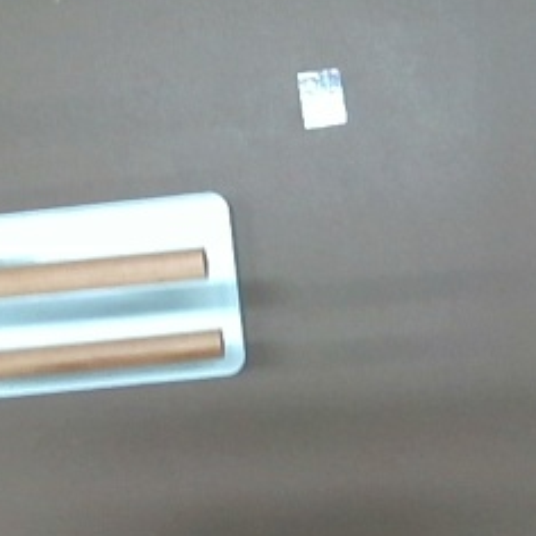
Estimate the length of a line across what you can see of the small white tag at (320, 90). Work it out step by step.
Physical span: about 3.3 cm
Edge pixels: (318, 69), (326, 127)
Apparent span = sqrt((326 - 318)^2 + (127 - 69)^2) = 59 px
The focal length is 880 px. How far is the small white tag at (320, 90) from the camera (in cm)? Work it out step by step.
Depth = focal length * physical span / apparent span = 880 * 3.3 / 59 = 49.2 cm
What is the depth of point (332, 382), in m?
0.522
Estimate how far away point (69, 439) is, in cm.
53.2
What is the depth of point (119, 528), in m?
0.537
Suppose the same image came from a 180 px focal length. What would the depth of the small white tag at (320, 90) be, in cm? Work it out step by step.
Depth = focal length * physical span / apparent span = 180 * 3.3 / 59 = 10.1 cm
